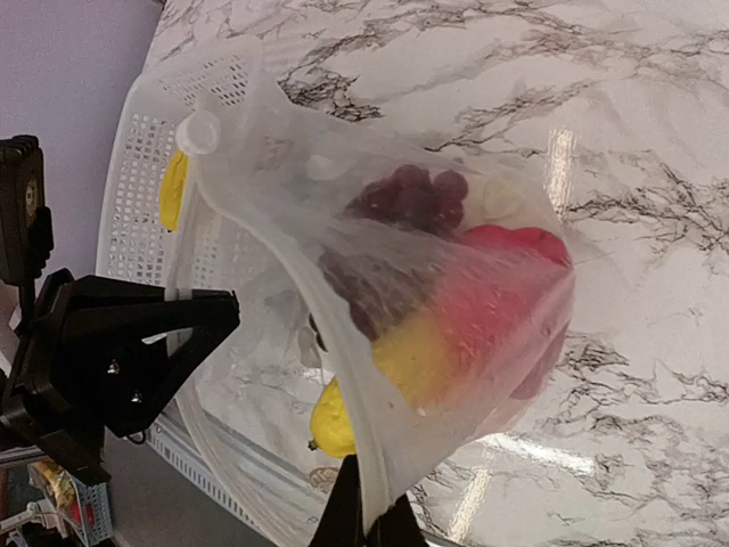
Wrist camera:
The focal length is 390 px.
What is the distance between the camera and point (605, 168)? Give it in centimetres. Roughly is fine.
26
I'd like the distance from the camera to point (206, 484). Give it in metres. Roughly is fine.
0.48
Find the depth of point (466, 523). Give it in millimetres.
303
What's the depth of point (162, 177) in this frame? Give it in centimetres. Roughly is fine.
49
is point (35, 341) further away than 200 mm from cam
No
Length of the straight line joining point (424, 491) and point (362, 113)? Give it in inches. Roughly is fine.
15
